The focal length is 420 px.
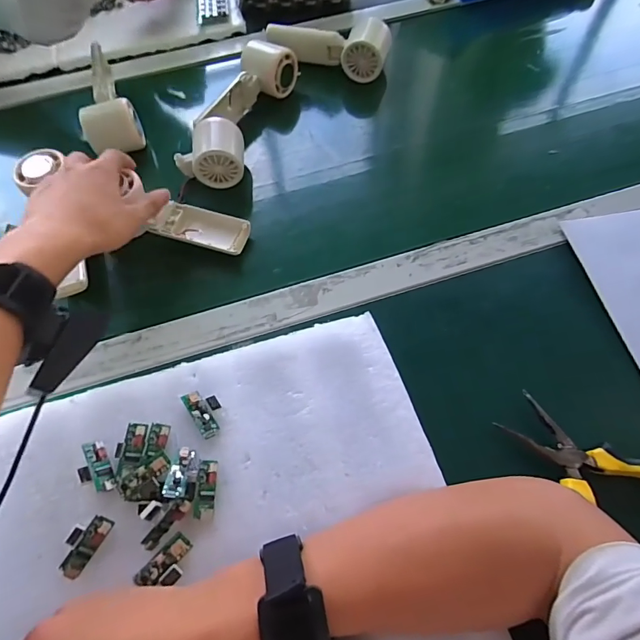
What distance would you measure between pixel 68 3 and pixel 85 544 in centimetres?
56.2

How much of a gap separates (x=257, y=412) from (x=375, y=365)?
10.3 cm

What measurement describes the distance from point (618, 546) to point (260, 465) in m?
0.221

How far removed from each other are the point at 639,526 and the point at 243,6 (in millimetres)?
818

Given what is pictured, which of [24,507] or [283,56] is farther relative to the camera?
[283,56]

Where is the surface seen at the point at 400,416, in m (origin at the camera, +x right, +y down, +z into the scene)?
(0.063, 0.075, 0.325)

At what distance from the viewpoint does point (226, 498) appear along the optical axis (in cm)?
29.6

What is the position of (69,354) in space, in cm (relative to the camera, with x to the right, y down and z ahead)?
(-18.0, 2.5, 29.9)

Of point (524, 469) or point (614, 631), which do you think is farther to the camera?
point (524, 469)

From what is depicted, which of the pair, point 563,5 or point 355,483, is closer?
point 355,483

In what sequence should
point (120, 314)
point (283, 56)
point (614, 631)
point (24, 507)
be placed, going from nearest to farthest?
point (614, 631)
point (24, 507)
point (120, 314)
point (283, 56)

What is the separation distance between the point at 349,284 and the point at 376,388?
11.7cm

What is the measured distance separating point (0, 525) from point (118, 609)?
139mm

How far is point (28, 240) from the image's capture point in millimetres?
288

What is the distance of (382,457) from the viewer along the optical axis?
0.313 metres

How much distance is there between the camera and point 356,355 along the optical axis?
0.345 meters

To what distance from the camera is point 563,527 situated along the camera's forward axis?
248 mm

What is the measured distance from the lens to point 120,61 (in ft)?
1.948

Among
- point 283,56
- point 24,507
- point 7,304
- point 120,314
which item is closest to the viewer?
point 7,304

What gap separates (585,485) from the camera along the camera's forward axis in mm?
301

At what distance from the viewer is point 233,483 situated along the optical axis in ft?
0.987

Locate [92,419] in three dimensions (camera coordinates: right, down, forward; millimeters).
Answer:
(-179, 78, 326)

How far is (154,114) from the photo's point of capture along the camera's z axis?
78.9 cm
